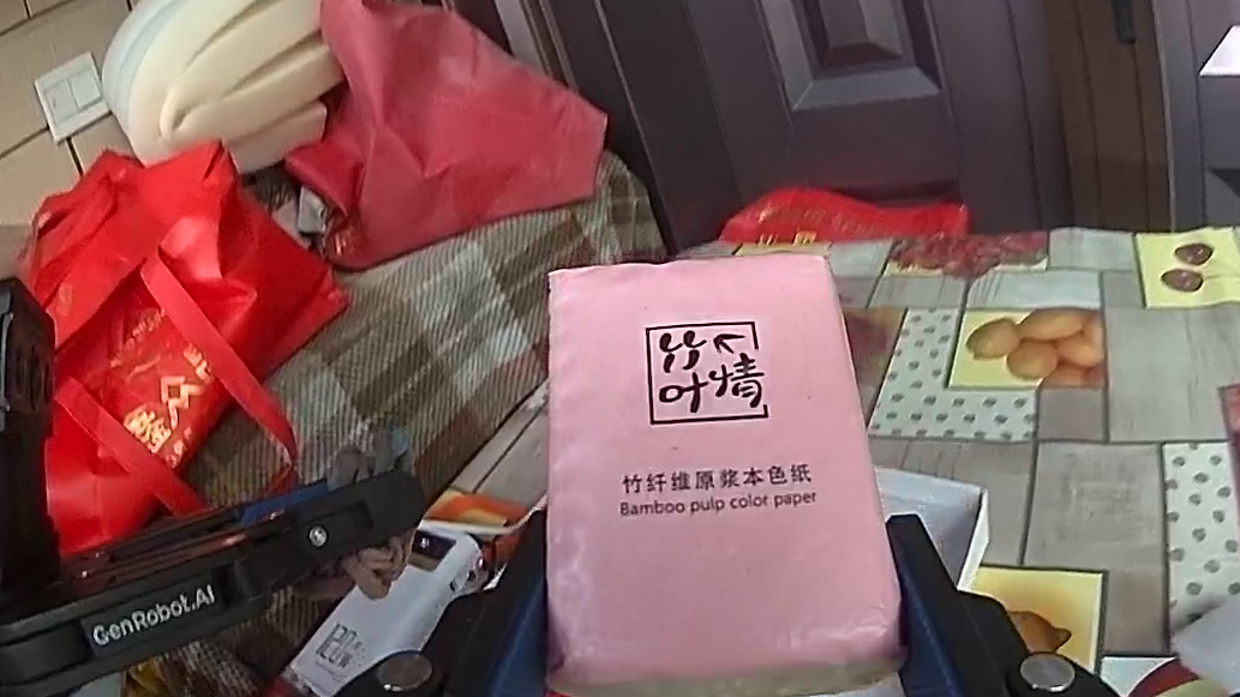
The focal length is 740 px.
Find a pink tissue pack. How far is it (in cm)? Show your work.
Location: (717, 541)
Opposite edges: (548, 496), (873, 472)
Apparent size = sqrt((873 - 548)**2 + (496 - 472)**2) = 326 px
Physical size ~ 4.5 cm
Depth = focal length * physical size / apparent size = 740 * 4.5 / 326 = 10.2 cm
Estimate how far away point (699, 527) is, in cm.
9.5
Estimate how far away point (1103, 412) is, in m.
0.452
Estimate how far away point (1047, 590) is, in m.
0.354
